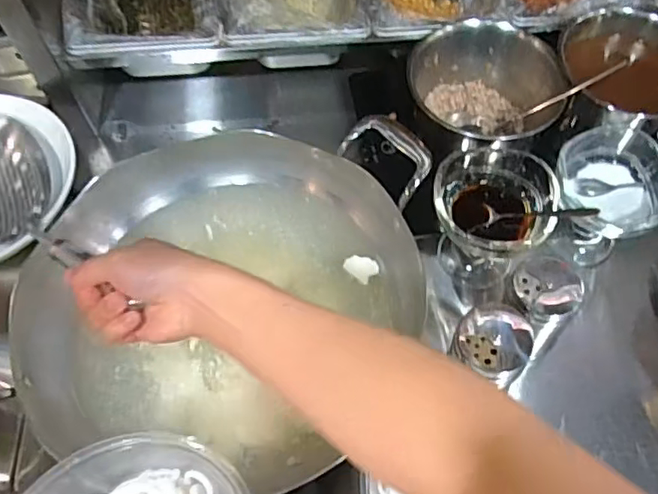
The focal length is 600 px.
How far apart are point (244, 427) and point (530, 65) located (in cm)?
45.9

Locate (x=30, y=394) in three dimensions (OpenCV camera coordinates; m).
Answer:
(-0.248, 0.123, 0.530)

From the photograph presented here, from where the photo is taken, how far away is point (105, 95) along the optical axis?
2.557 feet

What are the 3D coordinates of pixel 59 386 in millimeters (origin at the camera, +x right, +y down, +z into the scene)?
(-242, 126, 573)

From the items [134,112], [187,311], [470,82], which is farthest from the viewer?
[134,112]

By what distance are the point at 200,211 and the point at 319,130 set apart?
6.97 inches

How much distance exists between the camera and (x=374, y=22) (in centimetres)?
65.9

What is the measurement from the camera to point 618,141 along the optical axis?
61.2 cm

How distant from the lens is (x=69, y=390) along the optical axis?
1.891 feet

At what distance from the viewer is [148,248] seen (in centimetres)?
40.7

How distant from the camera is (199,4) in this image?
0.695m

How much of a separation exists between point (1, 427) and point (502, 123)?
0.595 metres

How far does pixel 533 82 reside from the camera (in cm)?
62.8

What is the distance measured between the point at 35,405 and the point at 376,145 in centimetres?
41.8

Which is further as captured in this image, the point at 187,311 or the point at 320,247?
the point at 320,247

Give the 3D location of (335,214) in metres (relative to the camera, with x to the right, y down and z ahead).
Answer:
(0.008, -0.035, 0.638)

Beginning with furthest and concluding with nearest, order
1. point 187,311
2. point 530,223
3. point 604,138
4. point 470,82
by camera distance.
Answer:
point 470,82
point 604,138
point 530,223
point 187,311

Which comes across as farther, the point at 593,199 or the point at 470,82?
the point at 470,82

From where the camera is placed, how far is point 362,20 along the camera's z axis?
2.164 ft

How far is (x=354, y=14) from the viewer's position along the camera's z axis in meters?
0.673

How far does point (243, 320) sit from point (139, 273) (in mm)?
77

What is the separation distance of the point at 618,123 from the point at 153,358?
0.529 m
